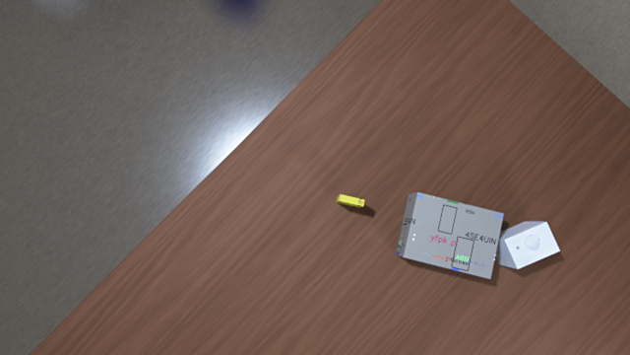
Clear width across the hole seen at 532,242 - 2.8 cm
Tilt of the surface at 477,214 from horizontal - 0 deg
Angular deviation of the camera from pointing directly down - 5 deg
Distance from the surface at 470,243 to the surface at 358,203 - 21.2 cm
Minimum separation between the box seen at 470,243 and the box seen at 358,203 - 9.1 cm
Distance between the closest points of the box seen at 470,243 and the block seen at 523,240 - 0.8 cm
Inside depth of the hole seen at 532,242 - 0.3 cm
